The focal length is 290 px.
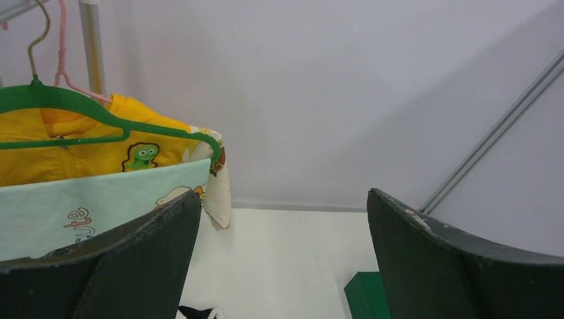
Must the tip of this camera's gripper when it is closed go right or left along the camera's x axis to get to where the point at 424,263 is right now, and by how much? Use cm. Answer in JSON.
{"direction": "right", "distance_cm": 4.4}

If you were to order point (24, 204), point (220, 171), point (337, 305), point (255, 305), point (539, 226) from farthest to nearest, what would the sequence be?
point (539, 226), point (337, 305), point (255, 305), point (220, 171), point (24, 204)

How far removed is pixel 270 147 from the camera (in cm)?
74.3

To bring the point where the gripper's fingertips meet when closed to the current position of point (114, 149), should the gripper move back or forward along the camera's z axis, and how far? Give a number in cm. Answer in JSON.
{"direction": "forward", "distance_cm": 22.6}

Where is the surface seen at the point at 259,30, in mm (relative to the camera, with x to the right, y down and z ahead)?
(-52, -245, 542)

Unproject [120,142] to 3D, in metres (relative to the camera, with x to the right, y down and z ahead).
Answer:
(-0.217, -0.023, 0.373)

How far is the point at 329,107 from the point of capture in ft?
2.273

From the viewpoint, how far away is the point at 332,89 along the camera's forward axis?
26.03 inches

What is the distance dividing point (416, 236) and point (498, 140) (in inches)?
37.94

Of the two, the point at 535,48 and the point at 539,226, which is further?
the point at 539,226

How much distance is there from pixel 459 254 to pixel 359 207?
0.934 metres

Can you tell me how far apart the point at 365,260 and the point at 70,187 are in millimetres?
716

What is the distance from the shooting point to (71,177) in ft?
1.161

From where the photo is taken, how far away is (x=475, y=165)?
2.985 feet

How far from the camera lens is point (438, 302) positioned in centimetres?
7.9

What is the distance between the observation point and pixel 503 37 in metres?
0.650

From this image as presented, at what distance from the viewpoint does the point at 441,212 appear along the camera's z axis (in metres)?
1.011

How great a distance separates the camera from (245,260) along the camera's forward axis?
70.2 cm

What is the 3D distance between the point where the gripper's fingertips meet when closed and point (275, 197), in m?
0.726

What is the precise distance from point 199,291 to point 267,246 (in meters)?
0.202

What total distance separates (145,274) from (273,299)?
2.056ft

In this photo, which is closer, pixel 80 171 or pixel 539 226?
pixel 80 171

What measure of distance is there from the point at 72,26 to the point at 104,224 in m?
0.342

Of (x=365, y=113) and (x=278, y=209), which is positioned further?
(x=278, y=209)

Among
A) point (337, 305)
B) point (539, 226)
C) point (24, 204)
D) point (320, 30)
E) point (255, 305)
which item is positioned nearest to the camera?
point (24, 204)

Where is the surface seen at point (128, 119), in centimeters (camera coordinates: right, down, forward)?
(-19.3, -5.0, 34.9)

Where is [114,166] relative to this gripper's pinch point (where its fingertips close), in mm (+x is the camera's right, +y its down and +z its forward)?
(-233, -10, 239)
